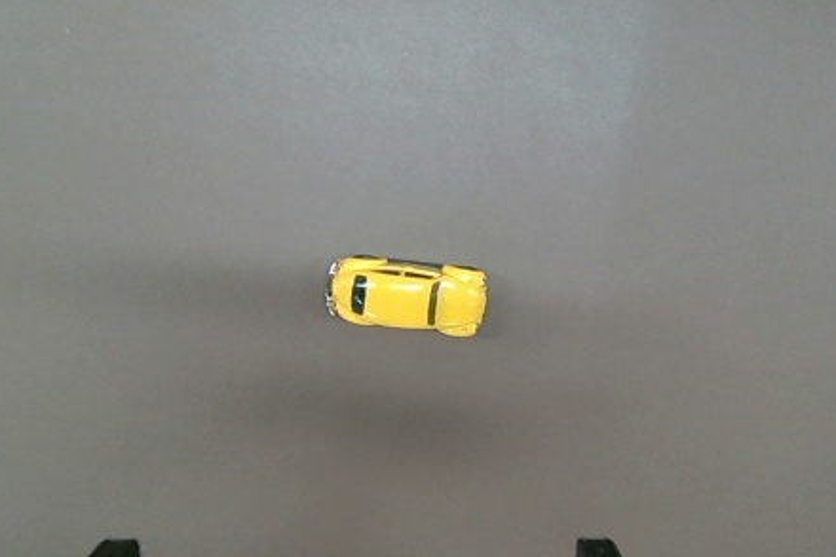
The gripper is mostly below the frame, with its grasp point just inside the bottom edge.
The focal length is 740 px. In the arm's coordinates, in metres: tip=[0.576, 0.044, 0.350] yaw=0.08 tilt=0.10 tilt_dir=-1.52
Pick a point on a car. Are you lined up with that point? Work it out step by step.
Car: pixel (405, 297)
Spot straight below the gripper: (392, 276)
Offset right in the image ≈ 0.008 m
Offset up in the image ≈ -0.014 m
Image right, in the arm's axes = (cos(yaw), sin(yaw)) = (cos(0.08), sin(0.08)) = (0.997, 0.080)
Image up, in the arm's axes = (-sin(yaw), cos(yaw)) = (-0.080, 0.997)
Move = offset right * image right + offset up * image up = 0.008 * (0.997, 0.080) + (-0.014) * (-0.080, 0.997) = (0.009, -0.013) m
New position = tip + move = (0.576, 0.044) + (0.009, -0.013) = (0.585, 0.031) m
Distance to move = sqrt(0.009^2 + (-0.013)^2) = 0.016 m
Lined up (within 0.02 m)? 0.016 < 0.02, so yes
